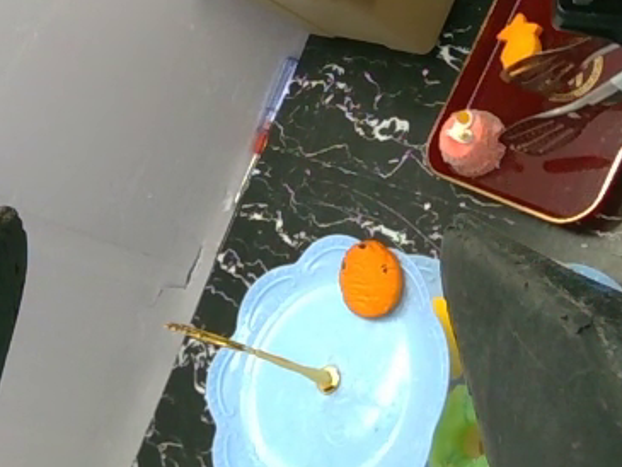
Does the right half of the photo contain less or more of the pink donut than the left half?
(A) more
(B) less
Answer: A
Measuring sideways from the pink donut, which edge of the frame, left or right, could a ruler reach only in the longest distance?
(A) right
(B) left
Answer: B
